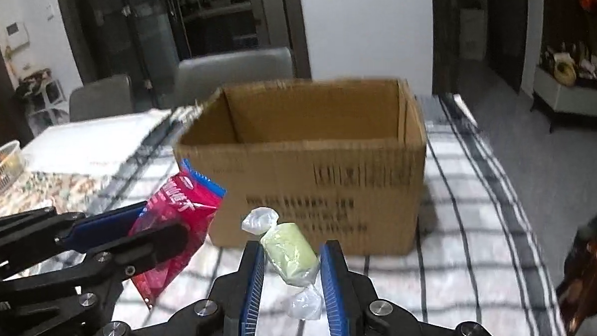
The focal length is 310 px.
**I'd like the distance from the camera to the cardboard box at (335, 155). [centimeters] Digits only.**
24.6

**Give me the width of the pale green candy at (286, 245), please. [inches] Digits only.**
0.7

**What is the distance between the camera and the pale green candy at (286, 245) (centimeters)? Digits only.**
12.2

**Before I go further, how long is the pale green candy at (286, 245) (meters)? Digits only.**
0.028

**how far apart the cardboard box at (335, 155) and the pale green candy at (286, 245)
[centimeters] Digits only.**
13.6

